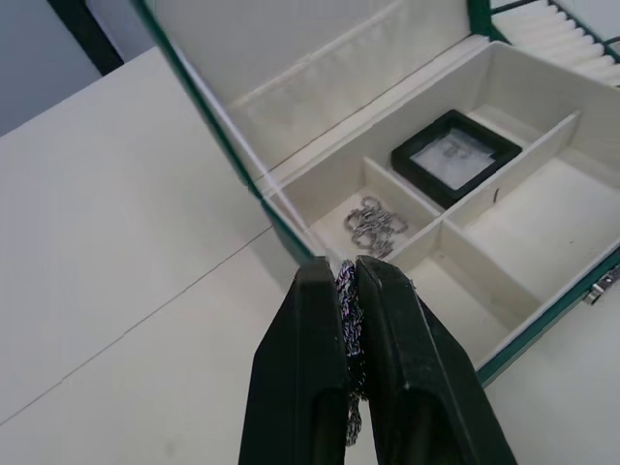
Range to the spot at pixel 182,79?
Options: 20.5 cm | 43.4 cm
20.5 cm
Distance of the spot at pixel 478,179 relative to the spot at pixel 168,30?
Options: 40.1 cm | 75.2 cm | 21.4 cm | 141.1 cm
21.4 cm
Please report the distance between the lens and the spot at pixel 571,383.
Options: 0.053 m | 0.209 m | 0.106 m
0.209 m
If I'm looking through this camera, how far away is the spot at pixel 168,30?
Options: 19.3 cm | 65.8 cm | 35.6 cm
19.3 cm
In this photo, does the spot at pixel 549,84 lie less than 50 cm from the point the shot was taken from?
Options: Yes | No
Yes
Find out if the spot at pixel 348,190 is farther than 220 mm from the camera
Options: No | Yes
Yes
